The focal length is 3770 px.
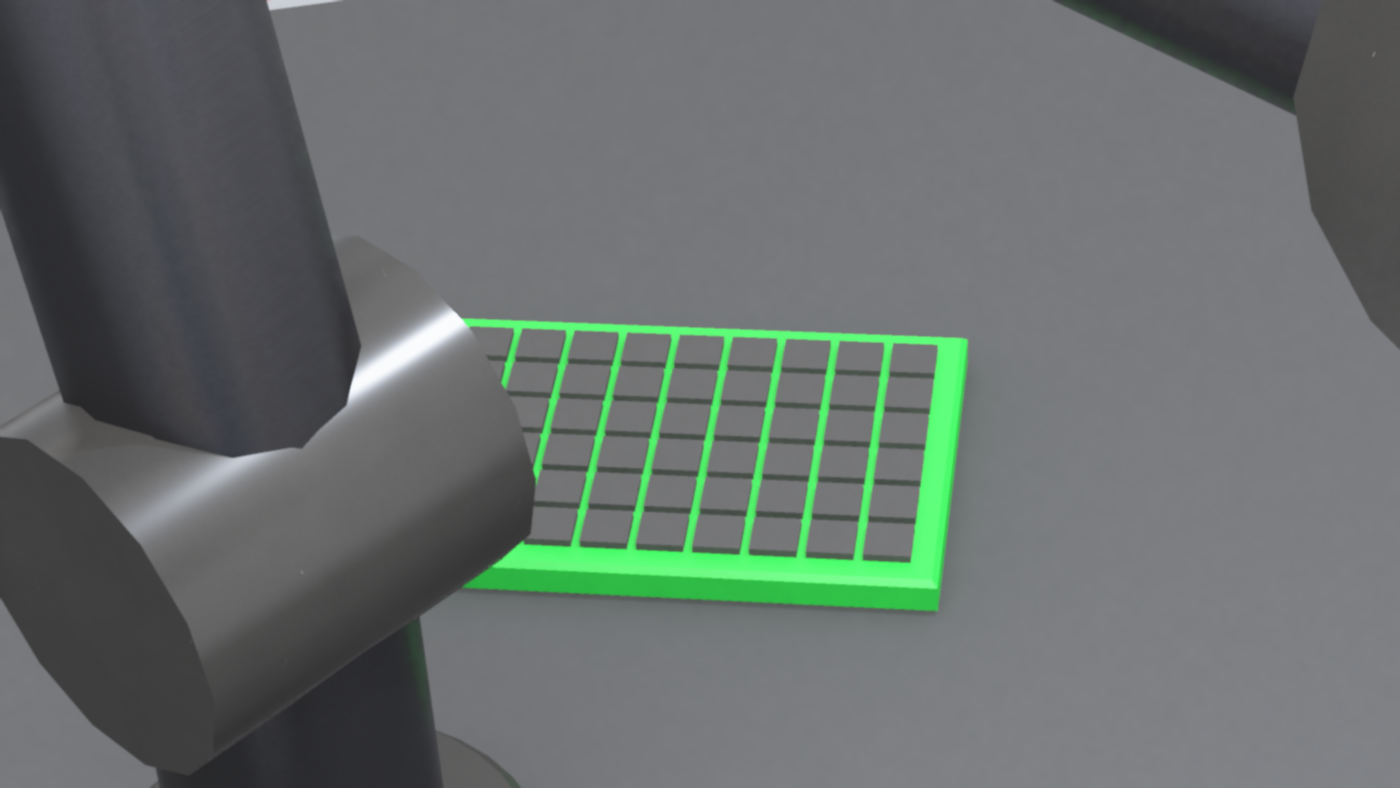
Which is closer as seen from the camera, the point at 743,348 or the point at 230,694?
the point at 230,694

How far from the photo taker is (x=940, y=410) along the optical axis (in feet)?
4.286

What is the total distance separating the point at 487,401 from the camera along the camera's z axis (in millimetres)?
1016

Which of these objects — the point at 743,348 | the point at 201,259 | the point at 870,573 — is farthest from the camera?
the point at 743,348

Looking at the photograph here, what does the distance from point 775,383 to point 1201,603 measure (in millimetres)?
175

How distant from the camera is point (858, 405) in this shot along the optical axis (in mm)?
1306

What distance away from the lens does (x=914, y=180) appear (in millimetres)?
1432

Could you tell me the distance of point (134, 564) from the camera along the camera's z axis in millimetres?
966

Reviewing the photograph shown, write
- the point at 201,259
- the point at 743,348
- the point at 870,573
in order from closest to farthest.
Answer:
the point at 201,259 < the point at 870,573 < the point at 743,348

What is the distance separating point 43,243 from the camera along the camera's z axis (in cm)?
95.2

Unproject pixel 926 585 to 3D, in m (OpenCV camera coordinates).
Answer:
(0.074, 0.063, 1.241)

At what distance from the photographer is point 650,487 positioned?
1.279m

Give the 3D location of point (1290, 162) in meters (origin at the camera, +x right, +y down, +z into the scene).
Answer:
(0.223, -0.088, 1.428)

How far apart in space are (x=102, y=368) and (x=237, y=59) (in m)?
0.091

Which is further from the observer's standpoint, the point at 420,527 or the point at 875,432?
the point at 875,432

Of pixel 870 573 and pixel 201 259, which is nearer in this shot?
pixel 201 259

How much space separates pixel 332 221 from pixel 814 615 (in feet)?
0.949

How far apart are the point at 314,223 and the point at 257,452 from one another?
6.1 cm

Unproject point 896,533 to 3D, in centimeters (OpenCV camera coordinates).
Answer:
(6.5, 4.6, 125.4)

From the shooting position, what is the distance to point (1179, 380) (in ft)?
4.375

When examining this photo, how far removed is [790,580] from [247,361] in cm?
32.3

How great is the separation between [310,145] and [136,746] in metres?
0.485

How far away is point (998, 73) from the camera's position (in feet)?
4.866
